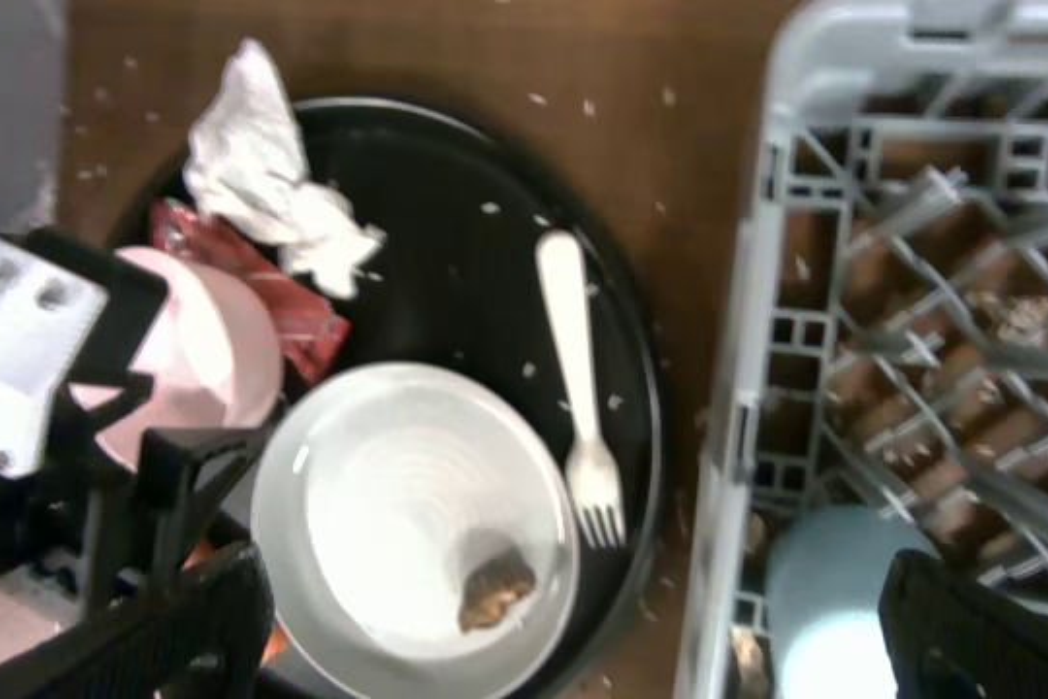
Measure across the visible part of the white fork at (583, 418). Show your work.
Actual size ≈ 16.0 cm
Edge pixels: (557, 231), (602, 546)
Apparent size = √((602 − 557)² + (546 − 231)²) = 318 px
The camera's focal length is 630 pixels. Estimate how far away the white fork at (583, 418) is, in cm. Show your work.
Depth = focal length × actual size ÷ apparent size = 630 × 16.0 ÷ 318 = 31.7 cm
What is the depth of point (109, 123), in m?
0.391
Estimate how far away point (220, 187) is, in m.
0.341
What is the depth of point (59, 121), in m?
0.400
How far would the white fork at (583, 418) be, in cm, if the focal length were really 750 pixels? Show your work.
Depth = focal length × actual size ÷ apparent size = 750 × 16.0 ÷ 318 = 37.7 cm
